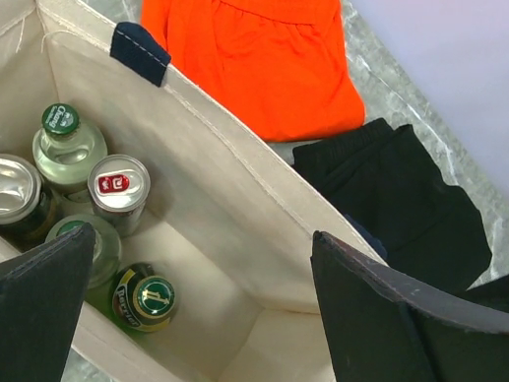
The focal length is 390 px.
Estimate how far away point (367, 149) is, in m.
0.519
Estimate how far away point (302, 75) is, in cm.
54.3
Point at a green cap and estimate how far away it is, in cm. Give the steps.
Pixel: (60, 118)
Edges: (41, 119), (79, 119)
Span in pixels = 79 - 41 = 38 px
True span ~ 2.7 cm
Distance from the camera = focal length * true span / span in pixels = 390 * 2.7 / 38 = 27.7 cm
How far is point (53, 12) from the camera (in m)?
0.233
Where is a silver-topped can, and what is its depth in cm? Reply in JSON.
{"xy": [2, 189], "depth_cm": 28.6}
